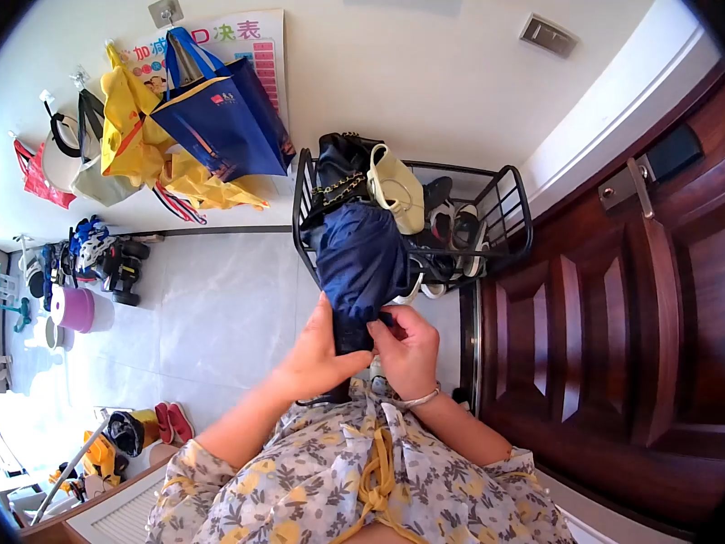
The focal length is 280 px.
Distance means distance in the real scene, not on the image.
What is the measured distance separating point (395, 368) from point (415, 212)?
18.63 inches

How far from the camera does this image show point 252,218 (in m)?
1.127

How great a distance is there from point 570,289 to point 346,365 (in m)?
0.797

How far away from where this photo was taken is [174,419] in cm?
106.3

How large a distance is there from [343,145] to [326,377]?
551 mm

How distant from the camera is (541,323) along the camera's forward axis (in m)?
0.832

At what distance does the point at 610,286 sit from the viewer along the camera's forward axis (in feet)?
1.692

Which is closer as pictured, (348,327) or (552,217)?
(348,327)

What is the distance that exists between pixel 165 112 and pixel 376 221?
55.5 centimetres

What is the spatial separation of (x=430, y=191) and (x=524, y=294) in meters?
0.560

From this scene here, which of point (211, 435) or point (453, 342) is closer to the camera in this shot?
point (211, 435)

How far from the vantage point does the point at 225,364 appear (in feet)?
4.094

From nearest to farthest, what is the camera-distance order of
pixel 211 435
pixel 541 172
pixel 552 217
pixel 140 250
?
pixel 211 435 < pixel 541 172 < pixel 552 217 < pixel 140 250

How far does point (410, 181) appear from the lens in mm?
681

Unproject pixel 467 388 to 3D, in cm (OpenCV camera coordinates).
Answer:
(53.7, 59.0, 126.3)

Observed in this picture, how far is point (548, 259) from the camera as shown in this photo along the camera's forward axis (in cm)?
83.2

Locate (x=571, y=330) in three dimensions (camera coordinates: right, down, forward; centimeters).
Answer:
(64.5, 17.5, 66.5)

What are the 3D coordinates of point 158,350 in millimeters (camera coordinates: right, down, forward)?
(-1159, 439, 1220)

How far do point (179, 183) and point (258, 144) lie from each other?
0.408 m

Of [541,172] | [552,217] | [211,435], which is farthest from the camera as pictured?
[552,217]

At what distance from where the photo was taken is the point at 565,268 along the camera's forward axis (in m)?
0.728

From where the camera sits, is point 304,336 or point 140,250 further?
point 140,250

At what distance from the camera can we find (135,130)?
42.3 cm
